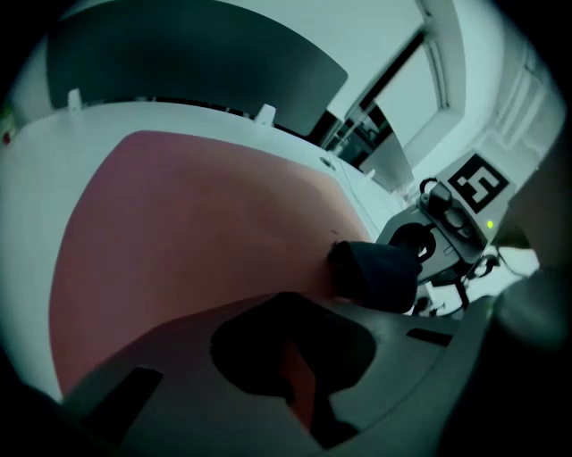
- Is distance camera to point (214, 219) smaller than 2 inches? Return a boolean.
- False
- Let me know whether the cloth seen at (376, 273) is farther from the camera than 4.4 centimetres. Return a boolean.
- True
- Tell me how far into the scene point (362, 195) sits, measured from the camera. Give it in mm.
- The depth is 415 millimetres.
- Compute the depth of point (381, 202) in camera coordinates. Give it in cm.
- Approximately 54.4 centimetres.
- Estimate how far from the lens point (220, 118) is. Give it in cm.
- Roughly 22.5 centimetres.
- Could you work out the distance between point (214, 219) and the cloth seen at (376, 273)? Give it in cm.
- It's about 15.5 centimetres.
